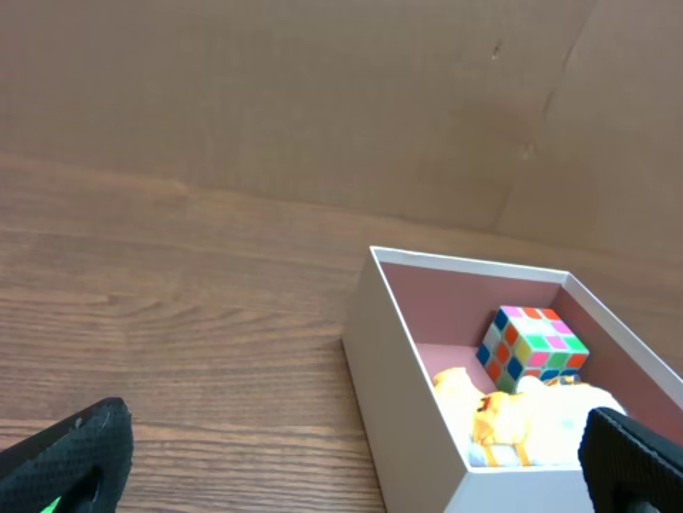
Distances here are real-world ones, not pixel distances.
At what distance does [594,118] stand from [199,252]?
53.4 cm

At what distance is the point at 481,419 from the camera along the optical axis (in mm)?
285

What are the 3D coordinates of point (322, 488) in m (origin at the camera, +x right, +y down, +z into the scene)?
(-0.011, 0.136, 0.271)

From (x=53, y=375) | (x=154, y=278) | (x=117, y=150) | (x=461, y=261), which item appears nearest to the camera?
(x=53, y=375)

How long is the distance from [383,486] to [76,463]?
23.0 centimetres

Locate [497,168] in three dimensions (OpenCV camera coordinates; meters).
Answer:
(0.214, -0.120, 0.627)

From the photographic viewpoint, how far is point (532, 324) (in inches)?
14.82

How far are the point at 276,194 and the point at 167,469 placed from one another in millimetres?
398

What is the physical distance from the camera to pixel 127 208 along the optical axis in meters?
0.493

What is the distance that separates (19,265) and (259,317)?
7.68 inches

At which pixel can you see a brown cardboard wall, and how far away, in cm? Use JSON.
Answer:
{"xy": [330, 100], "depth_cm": 55.1}

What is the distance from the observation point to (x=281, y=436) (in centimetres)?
29.4

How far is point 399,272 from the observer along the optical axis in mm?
365

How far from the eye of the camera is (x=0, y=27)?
474mm

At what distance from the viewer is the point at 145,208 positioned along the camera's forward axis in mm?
501

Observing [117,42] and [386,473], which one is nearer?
[386,473]

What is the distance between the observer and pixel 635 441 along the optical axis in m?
0.076

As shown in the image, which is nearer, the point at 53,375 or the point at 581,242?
the point at 53,375
